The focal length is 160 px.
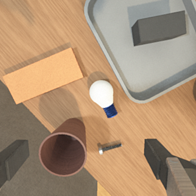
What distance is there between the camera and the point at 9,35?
339mm

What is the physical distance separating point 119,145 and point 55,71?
218 mm

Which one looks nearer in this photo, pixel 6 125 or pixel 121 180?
pixel 121 180

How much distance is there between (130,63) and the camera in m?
0.344

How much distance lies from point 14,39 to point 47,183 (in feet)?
1.544

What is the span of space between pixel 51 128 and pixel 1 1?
28.7 centimetres

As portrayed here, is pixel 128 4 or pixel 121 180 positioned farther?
pixel 121 180

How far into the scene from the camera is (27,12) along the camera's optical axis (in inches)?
12.99

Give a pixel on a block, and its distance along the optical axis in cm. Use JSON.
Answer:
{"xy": [159, 28], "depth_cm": 27.4}

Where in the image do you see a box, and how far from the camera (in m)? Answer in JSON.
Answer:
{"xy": [44, 75], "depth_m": 0.331}

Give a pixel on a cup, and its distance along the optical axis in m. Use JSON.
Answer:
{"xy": [65, 149], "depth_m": 0.341}

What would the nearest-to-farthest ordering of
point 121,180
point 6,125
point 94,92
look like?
point 94,92
point 121,180
point 6,125

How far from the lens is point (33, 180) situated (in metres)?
0.514

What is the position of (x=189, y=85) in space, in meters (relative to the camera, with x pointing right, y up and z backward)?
(0.202, 0.028, -0.355)

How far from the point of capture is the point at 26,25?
33.5cm

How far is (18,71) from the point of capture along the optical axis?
33.0cm

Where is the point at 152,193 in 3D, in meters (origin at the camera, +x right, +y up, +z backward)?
(0.140, -0.243, -0.408)

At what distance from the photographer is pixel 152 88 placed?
354 mm

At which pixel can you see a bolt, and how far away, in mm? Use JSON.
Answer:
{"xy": [108, 148], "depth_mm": 372}

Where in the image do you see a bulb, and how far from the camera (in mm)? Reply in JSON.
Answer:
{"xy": [103, 97], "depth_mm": 313}

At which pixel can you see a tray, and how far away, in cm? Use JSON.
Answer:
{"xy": [151, 59], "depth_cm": 34.2}

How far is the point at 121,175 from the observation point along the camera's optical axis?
0.400 m

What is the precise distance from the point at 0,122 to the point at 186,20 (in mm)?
631
